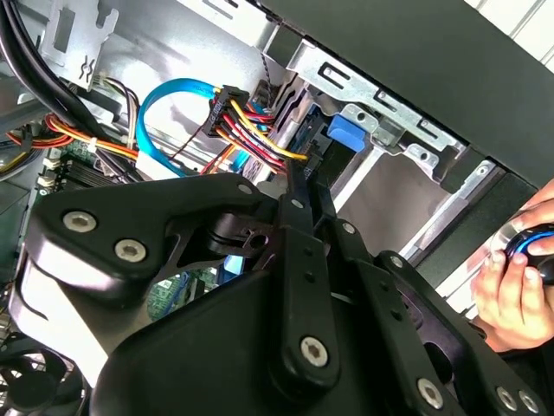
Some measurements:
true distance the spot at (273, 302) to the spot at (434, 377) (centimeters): 3.7
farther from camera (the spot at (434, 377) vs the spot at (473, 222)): spot at (473, 222)
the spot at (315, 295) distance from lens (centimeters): 7.8
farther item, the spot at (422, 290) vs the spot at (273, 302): spot at (422, 290)
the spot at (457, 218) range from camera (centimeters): 15.7
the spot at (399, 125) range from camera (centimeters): 13.8
